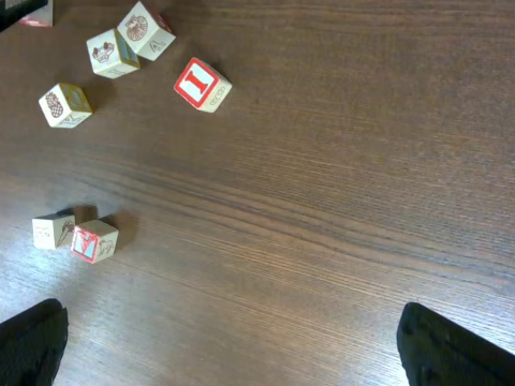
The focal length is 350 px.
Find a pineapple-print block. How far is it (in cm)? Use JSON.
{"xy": [65, 106], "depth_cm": 32.3}
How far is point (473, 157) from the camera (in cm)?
24.4
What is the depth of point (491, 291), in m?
0.249
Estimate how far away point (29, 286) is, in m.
0.411
